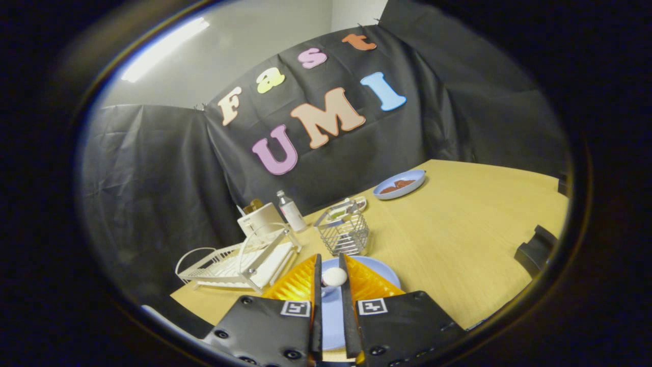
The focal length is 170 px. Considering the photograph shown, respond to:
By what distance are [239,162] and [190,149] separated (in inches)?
17.30

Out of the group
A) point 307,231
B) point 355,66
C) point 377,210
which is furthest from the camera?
point 355,66

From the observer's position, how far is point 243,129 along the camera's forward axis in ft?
3.340

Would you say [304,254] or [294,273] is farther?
[304,254]

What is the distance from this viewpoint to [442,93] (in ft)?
1.990

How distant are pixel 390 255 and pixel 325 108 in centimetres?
92.9

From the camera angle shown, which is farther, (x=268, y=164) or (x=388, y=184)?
(x=268, y=164)

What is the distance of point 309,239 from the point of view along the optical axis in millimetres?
501

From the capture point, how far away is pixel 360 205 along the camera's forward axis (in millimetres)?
579

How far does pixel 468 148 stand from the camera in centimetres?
65.0

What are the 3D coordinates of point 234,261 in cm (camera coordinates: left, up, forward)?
(38.1, -32.4, 52.5)

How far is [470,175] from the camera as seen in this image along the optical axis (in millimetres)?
351

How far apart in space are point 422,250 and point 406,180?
1.428ft

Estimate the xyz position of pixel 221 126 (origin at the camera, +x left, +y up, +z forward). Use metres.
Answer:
(0.878, 0.586, 1.044)

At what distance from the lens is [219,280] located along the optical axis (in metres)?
0.256

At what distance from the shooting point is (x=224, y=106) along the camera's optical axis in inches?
39.47

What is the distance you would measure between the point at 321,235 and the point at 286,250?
19.2 cm

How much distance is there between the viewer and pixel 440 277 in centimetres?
13.8

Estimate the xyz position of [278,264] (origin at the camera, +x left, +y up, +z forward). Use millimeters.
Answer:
(121, -197, 338)

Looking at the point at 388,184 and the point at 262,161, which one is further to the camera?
the point at 262,161

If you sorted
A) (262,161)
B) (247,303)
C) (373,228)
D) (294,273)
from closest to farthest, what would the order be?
1. (247,303)
2. (294,273)
3. (373,228)
4. (262,161)

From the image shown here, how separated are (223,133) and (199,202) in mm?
638

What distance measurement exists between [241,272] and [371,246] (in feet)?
0.803
